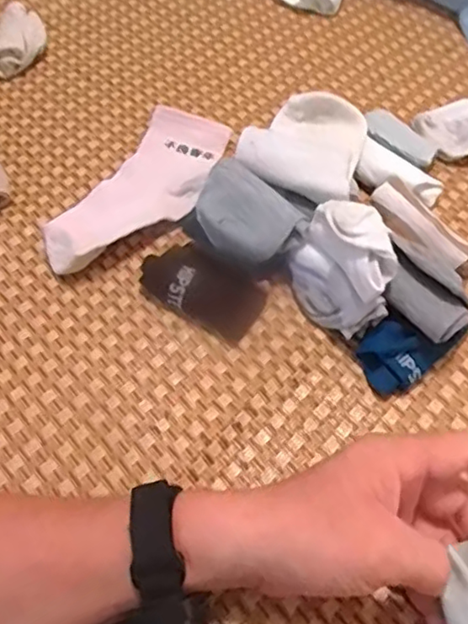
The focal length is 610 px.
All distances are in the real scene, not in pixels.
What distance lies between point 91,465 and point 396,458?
7.89 inches

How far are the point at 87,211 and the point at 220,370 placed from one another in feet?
0.594

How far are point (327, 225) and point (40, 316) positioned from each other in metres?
0.227

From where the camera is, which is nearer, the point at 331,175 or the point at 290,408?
the point at 290,408

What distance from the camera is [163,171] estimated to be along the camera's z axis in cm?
53.0

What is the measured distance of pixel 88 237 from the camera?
470mm

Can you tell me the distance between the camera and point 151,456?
404 mm

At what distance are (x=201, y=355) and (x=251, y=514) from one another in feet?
0.494

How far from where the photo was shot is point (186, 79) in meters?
0.625

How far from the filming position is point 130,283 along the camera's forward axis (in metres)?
0.478

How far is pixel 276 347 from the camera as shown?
0.448 m

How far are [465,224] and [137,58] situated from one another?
1.245 feet

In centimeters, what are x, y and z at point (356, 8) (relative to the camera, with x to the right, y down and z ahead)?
(14.3, -35.3, 69.8)

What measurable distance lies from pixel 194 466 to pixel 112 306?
0.466 ft

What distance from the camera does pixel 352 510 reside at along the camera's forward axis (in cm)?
30.0

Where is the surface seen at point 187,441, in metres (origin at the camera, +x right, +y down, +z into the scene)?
(-0.031, 0.086, 0.407)

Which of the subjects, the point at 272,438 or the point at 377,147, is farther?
the point at 377,147

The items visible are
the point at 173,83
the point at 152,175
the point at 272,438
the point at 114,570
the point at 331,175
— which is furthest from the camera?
the point at 173,83

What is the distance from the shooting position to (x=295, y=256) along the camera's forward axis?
45.3 cm

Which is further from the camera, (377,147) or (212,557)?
(377,147)

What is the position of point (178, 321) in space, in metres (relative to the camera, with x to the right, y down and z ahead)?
(-0.042, 0.007, 0.458)

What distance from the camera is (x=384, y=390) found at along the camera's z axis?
423mm

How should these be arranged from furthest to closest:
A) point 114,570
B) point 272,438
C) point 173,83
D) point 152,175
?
point 173,83 > point 152,175 > point 272,438 > point 114,570
